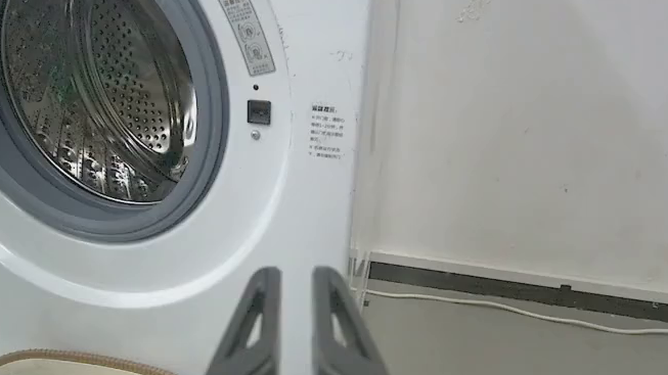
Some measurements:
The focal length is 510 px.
**Question:** I want the one farther from the camera, point (278,233) or point (506,286).
**Answer:** Point (506,286)

**Question:** I need the actual distance from point (33,295) to point (506,286), not the on-screen one.
**Answer:** Roughly 876 millimeters

**Question:** What is the depth value of point (614,253)?
**Answer:** Roughly 1002 millimeters

